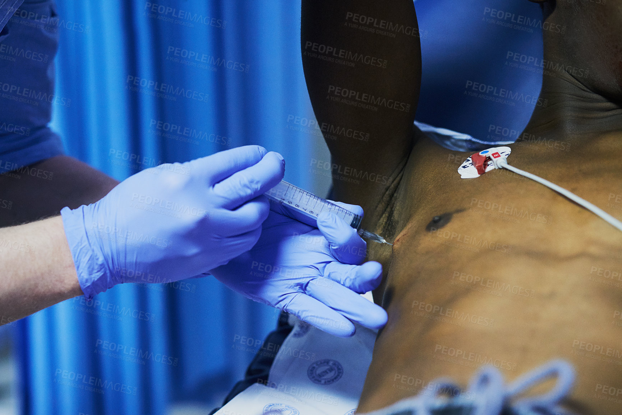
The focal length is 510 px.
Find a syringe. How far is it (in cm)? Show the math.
Position in the image: (313, 208)
Edge pixels: (268, 190), (392, 244)
Apparent size = sqrt((392 - 268)^2 + (244 - 190)^2) = 135 px
True size ≈ 10.0 cm
Distance = focal length * true size / apparent size = 510 * 10.0 / 135 = 37.8 cm
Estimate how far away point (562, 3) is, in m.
0.377
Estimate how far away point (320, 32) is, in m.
0.447
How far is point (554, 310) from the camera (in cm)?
30.5
